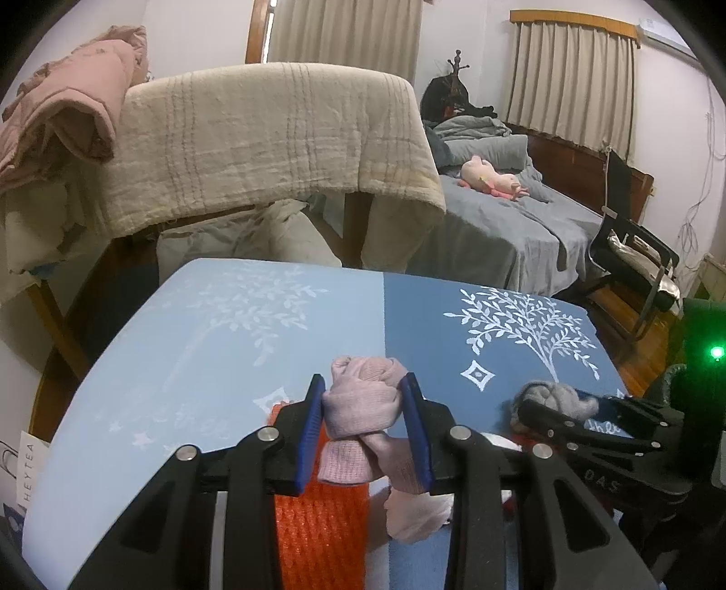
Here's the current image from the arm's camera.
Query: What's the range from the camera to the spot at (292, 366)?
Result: 21.2 cm.
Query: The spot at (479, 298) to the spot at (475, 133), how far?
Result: I get 154.8 cm.
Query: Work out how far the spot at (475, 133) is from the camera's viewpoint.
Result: Looks like 132.3 cm.
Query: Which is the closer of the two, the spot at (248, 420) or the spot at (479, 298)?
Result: The spot at (248, 420) is the nearer one.
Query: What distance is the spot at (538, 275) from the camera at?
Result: I'd estimate 83.2 cm.
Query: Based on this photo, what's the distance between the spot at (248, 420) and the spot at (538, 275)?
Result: It's about 98.1 cm.
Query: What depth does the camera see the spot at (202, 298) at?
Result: I'd say 26.7 cm.
